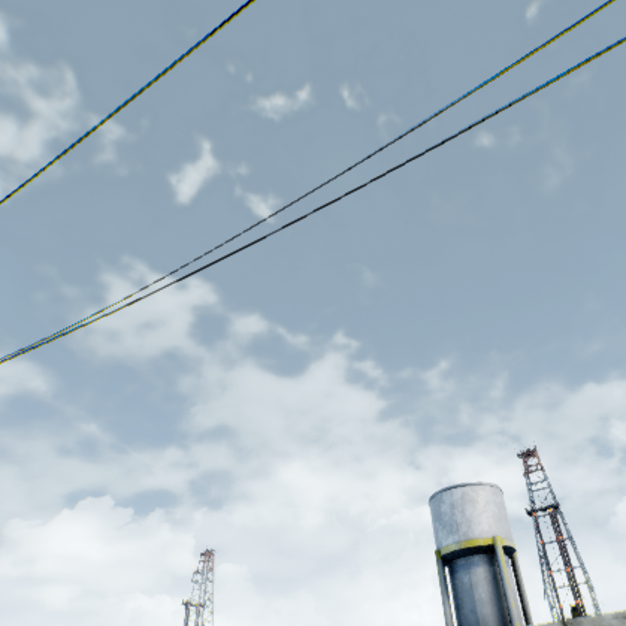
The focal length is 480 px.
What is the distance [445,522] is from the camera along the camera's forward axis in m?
22.8

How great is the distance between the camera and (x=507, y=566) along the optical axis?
832 inches

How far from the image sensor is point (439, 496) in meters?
23.9

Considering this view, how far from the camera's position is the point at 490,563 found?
20.9 m

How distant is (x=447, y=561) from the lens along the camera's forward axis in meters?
22.3

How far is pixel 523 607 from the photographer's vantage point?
20.8 m
